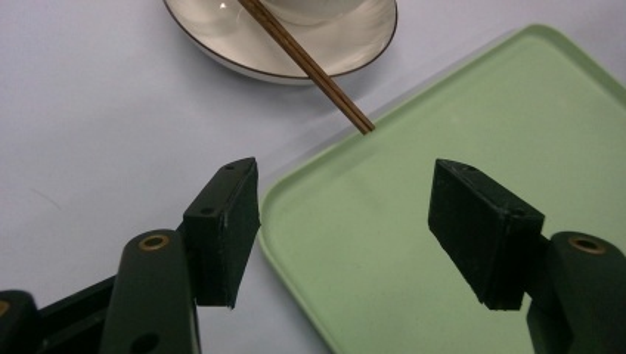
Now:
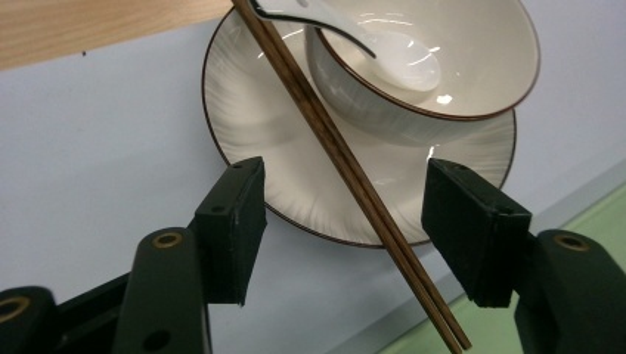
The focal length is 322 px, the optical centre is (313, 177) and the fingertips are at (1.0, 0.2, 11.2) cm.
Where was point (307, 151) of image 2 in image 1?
[249, 39]
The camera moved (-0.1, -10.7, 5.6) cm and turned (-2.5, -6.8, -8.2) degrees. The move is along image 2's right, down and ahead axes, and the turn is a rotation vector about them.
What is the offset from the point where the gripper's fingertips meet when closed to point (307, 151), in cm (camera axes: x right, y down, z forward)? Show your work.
Match in image 1: (249, 39)
Lens distortion: small
Corrected for the turn = (249, 39) rotated by (2.5, 6.8, 8.2) degrees = (308, 19)
Parallax in y = 19 - 151 = -132 px
Pixels from centre = 19 - 177 = -158 px
Depth = (focal length × move down - pixels from centre × move ahead) / parallax = (322 × (-10.7) - (-158) × 5.6) / (-132) = (-3445.4 - (-884.8)) / (-132) = -2560.6 / (-132) = 19.4 cm
Right of the camera = (x - centre x) × depth / focal length = (307 - 313) × 19.4 / 322 = -0.4 cm
Down from the camera = (y - centre y) × depth / focal length = (151 - 177) × 19.4 / 322 = -1.6 cm
Offset = (right, down, depth) - fingertips = (-0.4, -1.6, 19.4) - (1.0, 0.2, 11.2) = (-1.4, -1.8, 8.2) cm
Between the fingers? no
